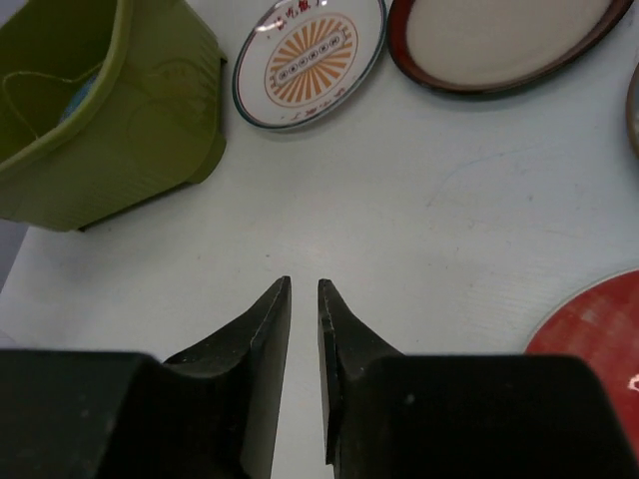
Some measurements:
Is the gap between the camera and the point at (79, 169) smaller than 70 cm?
Answer:
Yep
Can you estimate how far the point at (546, 66) is from the point at (570, 318)?
Answer:
~19.9 cm
Where along the depth axis is the point at (546, 66), counting from the camera?
Answer:
Around 30.4 cm.
How far into the scene is the point at (484, 284), counting from the camera?
Answer:
29.2 cm or so.
